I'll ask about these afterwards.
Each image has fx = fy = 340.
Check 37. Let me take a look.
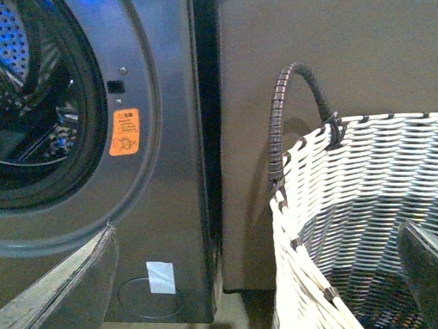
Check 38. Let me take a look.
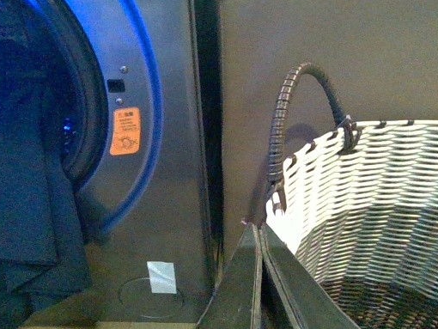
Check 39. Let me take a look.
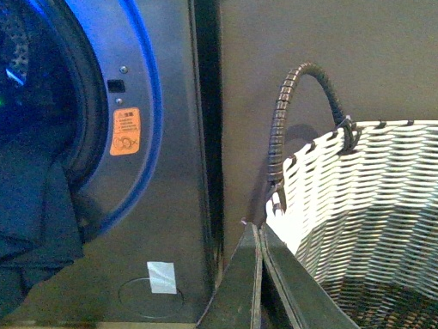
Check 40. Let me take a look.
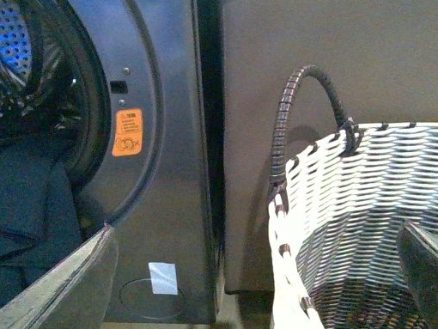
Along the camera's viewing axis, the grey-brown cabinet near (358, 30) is 35.5 cm out.
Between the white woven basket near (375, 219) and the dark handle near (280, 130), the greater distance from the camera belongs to the white woven basket.
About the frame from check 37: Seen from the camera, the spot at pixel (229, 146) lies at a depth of 45.6 cm.
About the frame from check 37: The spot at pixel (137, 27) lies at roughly 35.7 cm from the camera.
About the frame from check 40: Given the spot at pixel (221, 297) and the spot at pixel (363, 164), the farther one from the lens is the spot at pixel (221, 297).
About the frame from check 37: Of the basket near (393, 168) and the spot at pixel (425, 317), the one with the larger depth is the basket near (393, 168).
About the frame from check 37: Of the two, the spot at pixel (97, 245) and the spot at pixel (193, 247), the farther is the spot at pixel (193, 247).
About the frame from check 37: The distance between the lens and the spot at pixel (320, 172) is 37.0 cm.
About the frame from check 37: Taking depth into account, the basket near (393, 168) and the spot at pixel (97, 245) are 41.2 cm apart.
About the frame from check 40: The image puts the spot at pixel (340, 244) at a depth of 48.0 cm.
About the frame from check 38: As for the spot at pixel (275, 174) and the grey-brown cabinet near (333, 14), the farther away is the grey-brown cabinet near (333, 14).
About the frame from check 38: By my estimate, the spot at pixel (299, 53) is 37.3 cm from the camera.
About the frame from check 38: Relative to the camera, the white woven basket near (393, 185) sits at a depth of 43.0 cm.
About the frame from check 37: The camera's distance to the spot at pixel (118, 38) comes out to 36.5 cm.
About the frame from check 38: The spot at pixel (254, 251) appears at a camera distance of 8.4 cm.
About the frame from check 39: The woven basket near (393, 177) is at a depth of 42.2 cm.
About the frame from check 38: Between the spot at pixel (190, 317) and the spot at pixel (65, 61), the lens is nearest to the spot at pixel (65, 61).
